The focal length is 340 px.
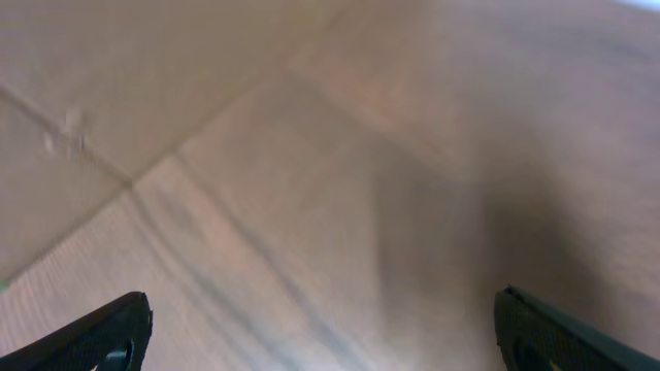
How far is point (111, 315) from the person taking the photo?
0.079m

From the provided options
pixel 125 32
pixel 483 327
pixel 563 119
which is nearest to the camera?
pixel 483 327

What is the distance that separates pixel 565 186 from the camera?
32.5 cm

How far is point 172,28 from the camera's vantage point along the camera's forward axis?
13.70 inches

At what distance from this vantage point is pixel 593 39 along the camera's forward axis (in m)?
0.403

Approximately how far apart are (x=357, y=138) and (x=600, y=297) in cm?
26.9

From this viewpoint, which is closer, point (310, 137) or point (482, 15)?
point (310, 137)

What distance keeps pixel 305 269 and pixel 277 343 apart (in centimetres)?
7.0

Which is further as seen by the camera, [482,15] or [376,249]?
[482,15]

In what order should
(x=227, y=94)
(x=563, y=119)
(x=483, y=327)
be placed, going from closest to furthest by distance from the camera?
(x=483, y=327) < (x=563, y=119) < (x=227, y=94)

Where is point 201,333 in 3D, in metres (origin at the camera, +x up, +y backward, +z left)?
(-0.138, -0.313, 0.123)

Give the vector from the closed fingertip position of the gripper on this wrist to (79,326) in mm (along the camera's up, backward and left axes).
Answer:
(3, 22, 55)

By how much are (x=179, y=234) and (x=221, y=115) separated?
165 mm

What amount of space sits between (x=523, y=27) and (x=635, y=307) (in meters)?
0.345

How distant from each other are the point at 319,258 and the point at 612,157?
0.309m

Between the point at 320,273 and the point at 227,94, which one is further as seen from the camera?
the point at 227,94

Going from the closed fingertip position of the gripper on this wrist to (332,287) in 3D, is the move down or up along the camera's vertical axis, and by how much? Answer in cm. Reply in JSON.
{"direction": "down", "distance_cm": 6.1}

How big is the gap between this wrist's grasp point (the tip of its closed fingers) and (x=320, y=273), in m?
0.233

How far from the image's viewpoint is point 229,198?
378 millimetres

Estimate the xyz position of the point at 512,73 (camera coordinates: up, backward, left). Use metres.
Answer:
(0.136, -0.399, -0.216)

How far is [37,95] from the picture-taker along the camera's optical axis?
29.8 cm

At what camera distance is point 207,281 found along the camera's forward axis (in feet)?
1.101

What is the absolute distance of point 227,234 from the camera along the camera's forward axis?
0.357 m

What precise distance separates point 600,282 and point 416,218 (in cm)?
16.1

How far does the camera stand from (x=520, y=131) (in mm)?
361

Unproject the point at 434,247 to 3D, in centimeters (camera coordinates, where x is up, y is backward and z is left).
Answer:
(-5.8, -31.7, -9.7)

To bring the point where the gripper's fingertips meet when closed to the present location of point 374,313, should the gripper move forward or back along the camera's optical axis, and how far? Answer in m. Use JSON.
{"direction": "forward", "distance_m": 0.202}
